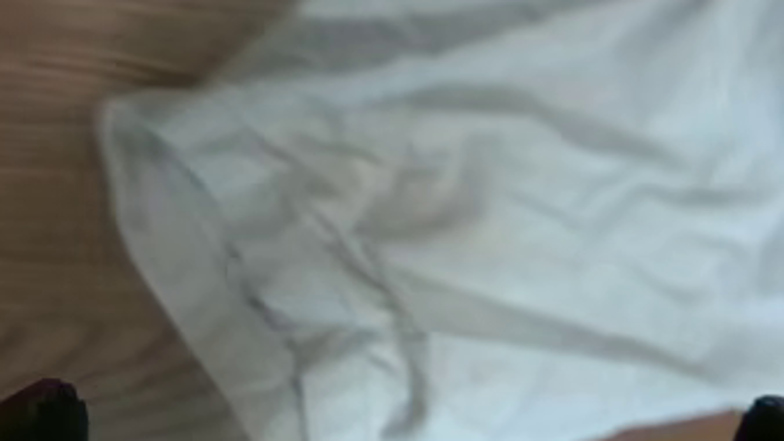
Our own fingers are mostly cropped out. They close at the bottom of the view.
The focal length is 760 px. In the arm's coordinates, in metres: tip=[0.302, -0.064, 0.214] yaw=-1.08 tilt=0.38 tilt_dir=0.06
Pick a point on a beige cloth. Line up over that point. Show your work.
Beige cloth: at (699, 131)
Spot straight below the gripper: (324, 179)
Error right in the picture ≈ 0.167 m
Error up in the picture ≈ 0.021 m
Picture right, in the arm's axes = (cos(yaw), sin(yaw)) = (cos(-1.08), sin(-1.08)) = (0.471, -0.882)
Picture up, in the arm's axes = (-sin(yaw), cos(yaw)) = (0.882, 0.471)
Move = error right × picture right + error up × picture up = 0.167 × (0.471, -0.882) + 0.021 × (0.882, 0.471) = (0.097, -0.137) m
New position = tip + move = (0.302, -0.064) + (0.097, -0.137) = (0.399, -0.201) m
Length of the move = √(0.097² + (-0.137)²) = 0.168 m
Lined up before moving (within 0.02 m)? 0.168 ≥ 0.02, so no
